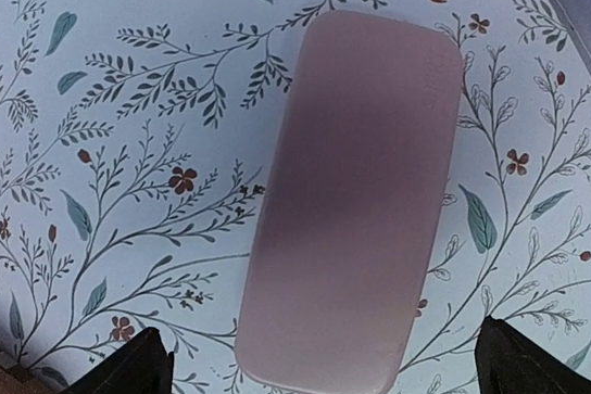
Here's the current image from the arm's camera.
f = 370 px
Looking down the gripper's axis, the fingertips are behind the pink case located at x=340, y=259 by 4.6 cm.
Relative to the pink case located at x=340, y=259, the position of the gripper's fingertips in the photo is lower.
